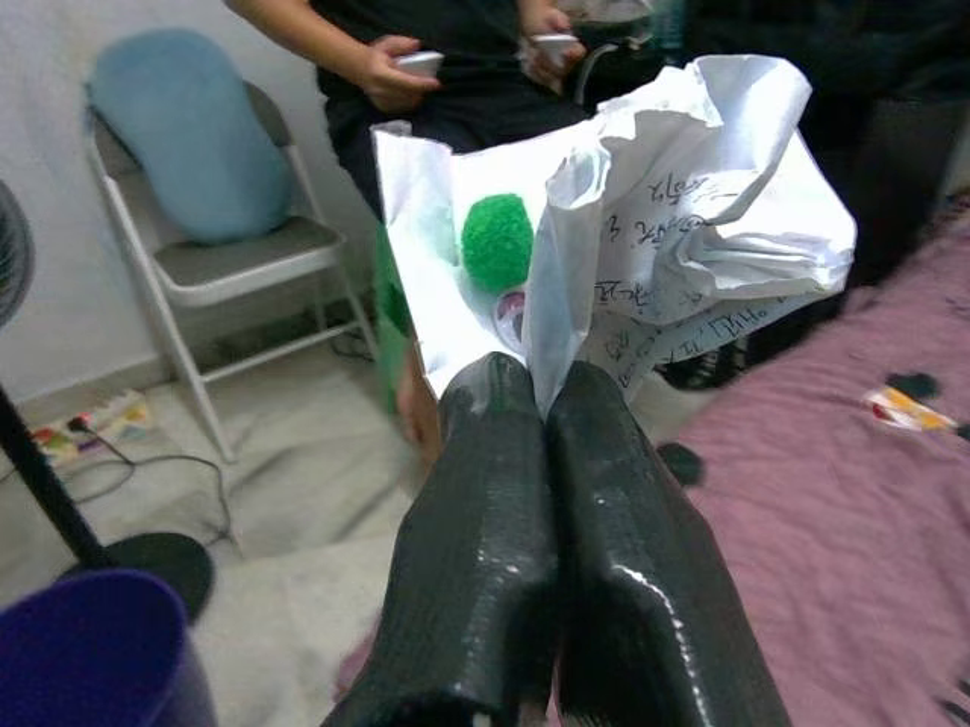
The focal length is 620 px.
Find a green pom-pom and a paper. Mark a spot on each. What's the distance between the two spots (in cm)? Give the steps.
Green pom-pom: at (496, 235), depth ≈ 11.7 cm
Paper: at (685, 212), depth ≈ 10.3 cm
Difference across the image ≈ 3.1 cm
Depth difference = 11.7 - 10.3 = 1.4 cm
Straight-line distance = √(difference across the image² + depth difference²) = √(3.1² + 1.4²) = 3.4 cm
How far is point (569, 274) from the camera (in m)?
0.085
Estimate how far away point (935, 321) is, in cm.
76.5
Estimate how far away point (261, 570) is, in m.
1.044
